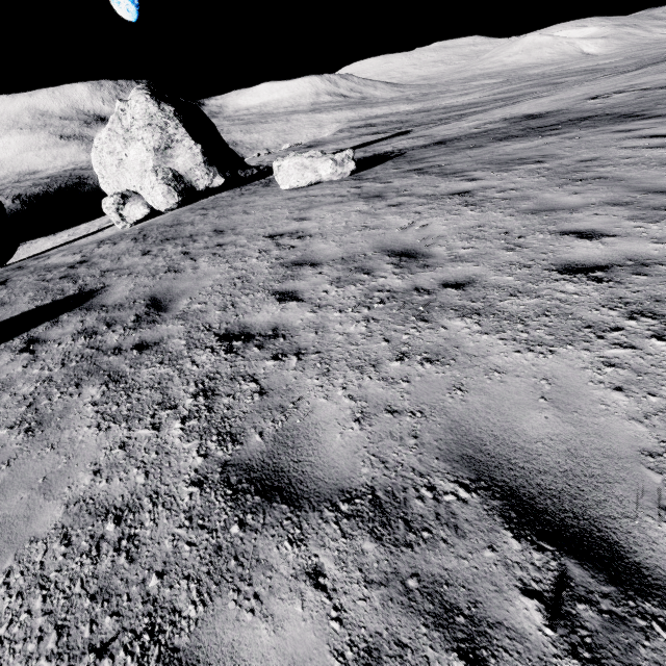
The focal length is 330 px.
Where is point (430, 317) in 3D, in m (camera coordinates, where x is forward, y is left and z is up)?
(3.61, -1.06, 0.16)

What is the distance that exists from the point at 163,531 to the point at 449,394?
2274 mm

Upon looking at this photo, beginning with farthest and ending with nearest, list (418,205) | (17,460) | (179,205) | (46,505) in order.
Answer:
(179,205) > (418,205) > (17,460) > (46,505)

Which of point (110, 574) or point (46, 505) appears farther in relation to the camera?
point (46, 505)

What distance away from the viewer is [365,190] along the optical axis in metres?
9.40

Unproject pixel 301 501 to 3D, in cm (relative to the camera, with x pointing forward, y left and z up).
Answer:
(221, 21, -112)

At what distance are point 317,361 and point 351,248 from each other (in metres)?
3.11

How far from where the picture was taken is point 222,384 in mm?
3416

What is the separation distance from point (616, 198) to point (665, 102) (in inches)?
364

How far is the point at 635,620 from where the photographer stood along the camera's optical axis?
4.74ft

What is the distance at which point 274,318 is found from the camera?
4.34 m

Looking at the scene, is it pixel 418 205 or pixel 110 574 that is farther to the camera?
pixel 418 205

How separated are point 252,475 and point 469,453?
5.08ft

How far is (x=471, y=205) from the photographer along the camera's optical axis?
20.8ft

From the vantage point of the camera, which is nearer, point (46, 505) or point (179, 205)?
point (46, 505)

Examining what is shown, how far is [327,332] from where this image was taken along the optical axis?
150 inches

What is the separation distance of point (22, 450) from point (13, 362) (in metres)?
2.40

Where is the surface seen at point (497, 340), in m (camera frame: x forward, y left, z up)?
(3.08, -1.53, -0.07)

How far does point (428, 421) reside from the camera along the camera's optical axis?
2.51m

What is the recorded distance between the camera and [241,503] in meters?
2.29

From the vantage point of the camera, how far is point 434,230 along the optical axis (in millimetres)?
5715

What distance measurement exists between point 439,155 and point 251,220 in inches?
288

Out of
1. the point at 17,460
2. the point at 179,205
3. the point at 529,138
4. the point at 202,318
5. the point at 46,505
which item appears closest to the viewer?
the point at 46,505
